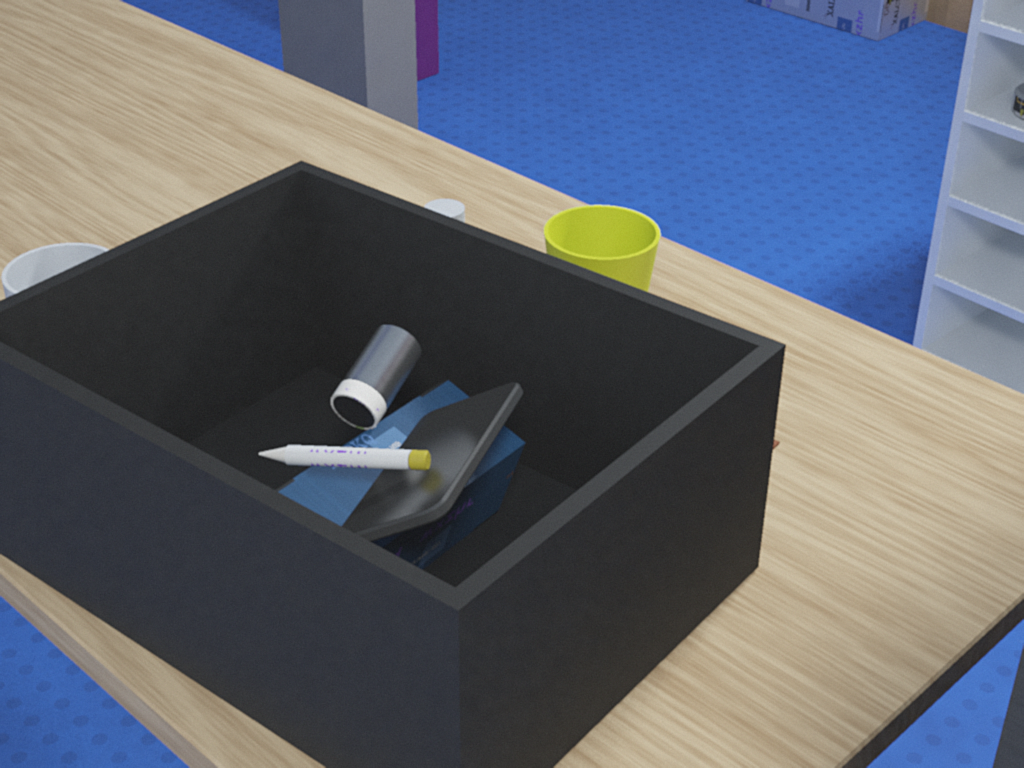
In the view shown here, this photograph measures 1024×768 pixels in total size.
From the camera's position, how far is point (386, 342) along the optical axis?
3.201 ft

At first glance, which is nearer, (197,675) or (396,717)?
(396,717)

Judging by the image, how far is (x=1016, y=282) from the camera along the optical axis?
7.585 ft

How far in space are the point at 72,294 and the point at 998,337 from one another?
5.882 ft

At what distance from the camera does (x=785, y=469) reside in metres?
1.097

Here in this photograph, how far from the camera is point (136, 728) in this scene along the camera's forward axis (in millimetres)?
1741

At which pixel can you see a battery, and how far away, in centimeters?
[376,377], 96.1 centimeters

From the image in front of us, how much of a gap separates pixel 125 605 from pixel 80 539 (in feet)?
0.157

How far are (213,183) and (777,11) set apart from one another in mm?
2517

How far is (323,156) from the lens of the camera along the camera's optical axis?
1526 mm

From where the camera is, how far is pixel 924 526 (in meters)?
1.044

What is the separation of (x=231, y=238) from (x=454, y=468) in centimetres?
30.2

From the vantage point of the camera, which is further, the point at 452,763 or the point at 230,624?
the point at 230,624

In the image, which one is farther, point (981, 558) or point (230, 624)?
point (981, 558)

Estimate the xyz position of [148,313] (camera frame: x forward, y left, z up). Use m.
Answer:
(1.034, 0.243, 0.047)

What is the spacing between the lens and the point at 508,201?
1.447 meters

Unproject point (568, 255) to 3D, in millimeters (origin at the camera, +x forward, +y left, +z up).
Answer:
(1144, -42, 95)

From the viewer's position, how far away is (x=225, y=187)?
1.467 m
